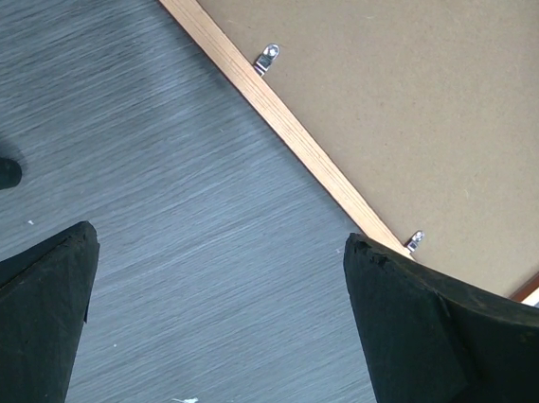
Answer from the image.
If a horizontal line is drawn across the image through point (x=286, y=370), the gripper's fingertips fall above it.
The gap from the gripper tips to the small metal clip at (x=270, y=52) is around 13.9 centimeters.
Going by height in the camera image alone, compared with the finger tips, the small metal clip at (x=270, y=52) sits higher.
